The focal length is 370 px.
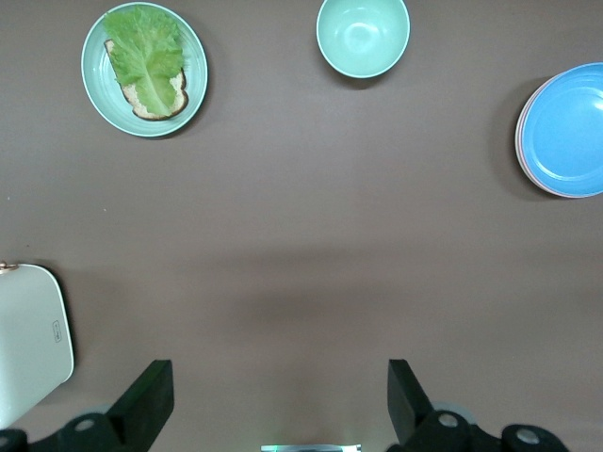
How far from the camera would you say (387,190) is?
61.2 centimetres

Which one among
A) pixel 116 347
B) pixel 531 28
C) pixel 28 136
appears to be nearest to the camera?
pixel 531 28

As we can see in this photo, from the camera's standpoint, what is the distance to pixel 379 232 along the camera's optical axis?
2.049 ft

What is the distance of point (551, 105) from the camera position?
0.574 metres

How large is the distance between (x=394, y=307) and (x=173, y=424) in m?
0.481

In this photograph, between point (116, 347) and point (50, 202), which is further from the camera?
point (116, 347)

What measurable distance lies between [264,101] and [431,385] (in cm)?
58.9

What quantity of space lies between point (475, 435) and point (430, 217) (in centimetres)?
55.0

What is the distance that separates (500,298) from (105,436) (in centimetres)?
67.8

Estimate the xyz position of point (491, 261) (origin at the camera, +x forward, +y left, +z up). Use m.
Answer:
(0.629, -0.324, -0.054)

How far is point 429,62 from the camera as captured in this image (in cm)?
57.5

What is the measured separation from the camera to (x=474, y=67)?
57.4 cm

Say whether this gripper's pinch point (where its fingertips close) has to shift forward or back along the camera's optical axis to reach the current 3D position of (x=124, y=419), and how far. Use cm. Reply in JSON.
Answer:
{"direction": "back", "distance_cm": 5.1}

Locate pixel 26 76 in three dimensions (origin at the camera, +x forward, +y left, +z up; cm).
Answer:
(59.4, 45.5, 25.2)

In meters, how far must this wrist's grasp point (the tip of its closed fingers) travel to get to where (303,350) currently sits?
0.527

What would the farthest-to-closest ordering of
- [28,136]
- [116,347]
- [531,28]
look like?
1. [116,347]
2. [28,136]
3. [531,28]

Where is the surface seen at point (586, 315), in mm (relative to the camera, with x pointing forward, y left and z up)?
(642, -501, -152)

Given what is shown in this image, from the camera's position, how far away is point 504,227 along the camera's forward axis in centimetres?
61.8

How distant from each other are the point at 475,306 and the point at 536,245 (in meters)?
0.147

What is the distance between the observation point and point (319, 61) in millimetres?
579

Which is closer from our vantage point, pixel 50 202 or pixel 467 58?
pixel 467 58

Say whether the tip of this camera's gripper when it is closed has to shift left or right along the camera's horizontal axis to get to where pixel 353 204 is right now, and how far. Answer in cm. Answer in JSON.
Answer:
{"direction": "right", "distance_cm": 9.4}

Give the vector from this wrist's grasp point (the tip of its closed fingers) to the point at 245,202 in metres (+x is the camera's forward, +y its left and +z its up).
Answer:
(0.458, 0.090, 0.108)

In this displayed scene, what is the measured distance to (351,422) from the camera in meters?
0.692

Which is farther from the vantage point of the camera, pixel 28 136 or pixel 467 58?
pixel 28 136

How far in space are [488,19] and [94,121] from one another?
0.654 meters

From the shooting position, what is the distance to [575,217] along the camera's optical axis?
2.008ft
